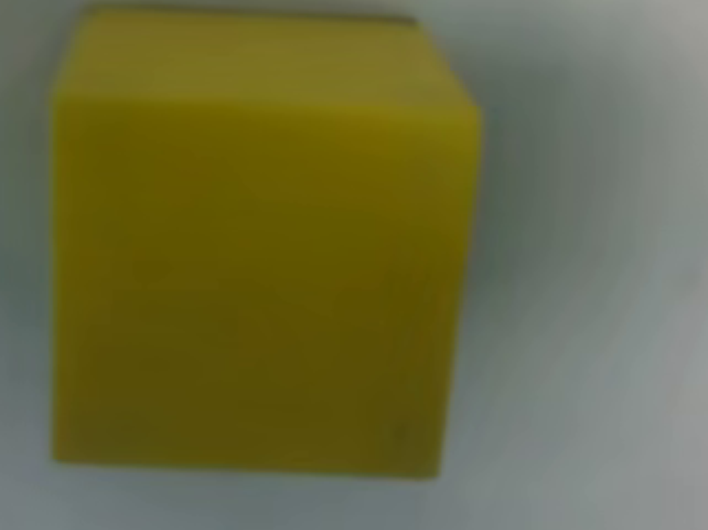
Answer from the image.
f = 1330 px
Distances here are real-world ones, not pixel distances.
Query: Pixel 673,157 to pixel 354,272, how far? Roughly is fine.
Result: 6 centimeters
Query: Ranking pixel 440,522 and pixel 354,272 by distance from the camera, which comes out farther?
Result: pixel 440,522
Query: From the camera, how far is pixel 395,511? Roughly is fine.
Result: 19 centimeters
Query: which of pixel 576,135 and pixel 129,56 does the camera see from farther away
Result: pixel 576,135
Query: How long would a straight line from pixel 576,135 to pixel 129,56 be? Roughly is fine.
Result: 6 centimeters
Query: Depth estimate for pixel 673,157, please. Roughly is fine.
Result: 17 centimeters
